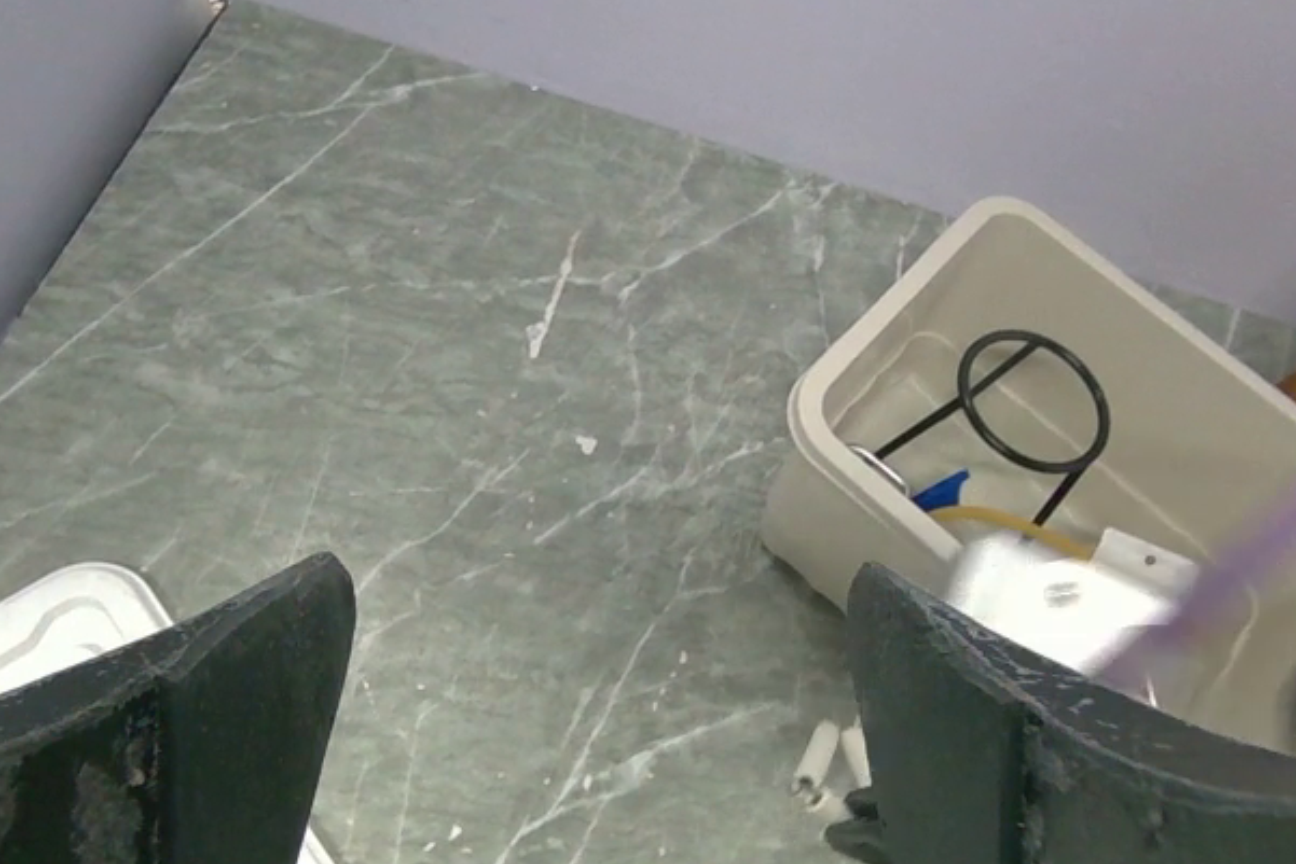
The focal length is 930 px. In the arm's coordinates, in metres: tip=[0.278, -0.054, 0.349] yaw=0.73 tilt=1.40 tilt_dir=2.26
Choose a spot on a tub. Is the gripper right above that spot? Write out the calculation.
Tub: pixel (997, 225)
Spot straight below the gripper: (462, 840)
Offset right in the picture ≈ 0.244 m
Offset up in the picture ≈ 0.297 m
Picture right, in the arm's axes = (cos(yaw), sin(yaw)) = (cos(0.73), sin(0.73)) = (0.745, 0.667)
Picture up, in the arm's axes = (-sin(yaw), cos(yaw)) = (-0.667, 0.745)
Move = offset right * picture right + offset up * picture up = 0.244 * (0.745, 0.667) + 0.297 * (-0.667, 0.745) = (-0.016, 0.384) m
New position = tip + move = (0.278, -0.054) + (-0.016, 0.384) = (0.262, 0.330) m
Distance to move = sqrt((-0.016)^2 + 0.384^2) = 0.384 m
Lined up (within 0.02 m)? 0.384 >= 0.02, so no
